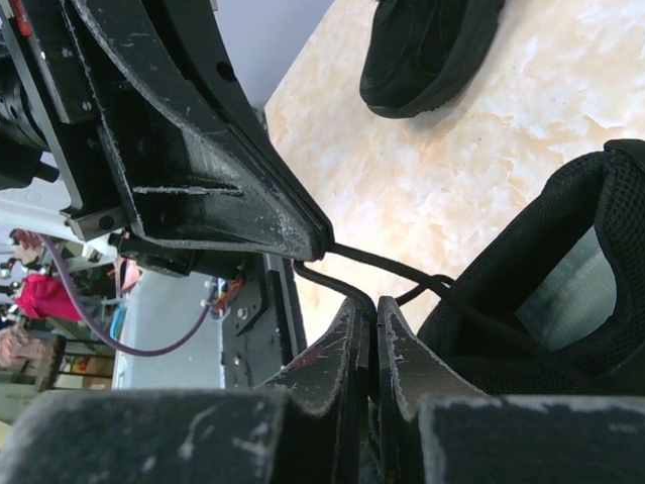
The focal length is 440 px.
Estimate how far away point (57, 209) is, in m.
0.410
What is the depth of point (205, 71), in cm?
16.4
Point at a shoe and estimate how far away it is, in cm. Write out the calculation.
Location: (433, 33)
Endpoints: (366, 58), (484, 58)
Apparent size = 484 - 366 = 118 px
True size ~ 9.3 cm
Distance from the camera = focal length * true size / apparent size = 440 * 9.3 / 118 = 34.7 cm
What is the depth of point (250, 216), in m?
0.164
